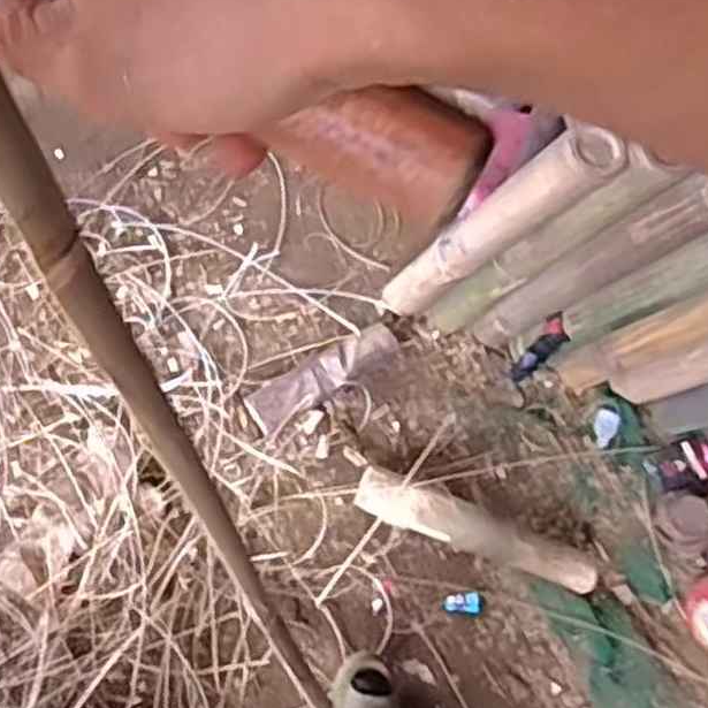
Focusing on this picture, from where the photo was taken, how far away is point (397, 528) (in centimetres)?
144.4

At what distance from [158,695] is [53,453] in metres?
0.400

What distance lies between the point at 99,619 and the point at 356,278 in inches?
28.64

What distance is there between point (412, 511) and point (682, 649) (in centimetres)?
43.9

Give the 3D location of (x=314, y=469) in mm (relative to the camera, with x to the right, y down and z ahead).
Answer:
(-71, 182, 1461)

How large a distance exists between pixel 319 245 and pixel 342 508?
481 mm

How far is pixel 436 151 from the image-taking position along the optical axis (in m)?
0.208

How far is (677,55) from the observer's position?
0.551 ft

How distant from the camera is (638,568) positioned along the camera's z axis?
1.509 m

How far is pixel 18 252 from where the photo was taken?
153.8 cm

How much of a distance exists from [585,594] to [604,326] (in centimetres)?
39.9

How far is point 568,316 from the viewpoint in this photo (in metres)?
1.448

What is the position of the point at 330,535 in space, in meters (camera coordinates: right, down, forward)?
(-0.045, 0.282, 1.437)

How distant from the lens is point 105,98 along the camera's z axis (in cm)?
18.8

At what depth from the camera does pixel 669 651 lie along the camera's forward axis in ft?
4.778

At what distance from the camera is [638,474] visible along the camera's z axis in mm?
1549

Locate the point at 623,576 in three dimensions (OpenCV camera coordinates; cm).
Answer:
(40.0, 33.6, 149.7)
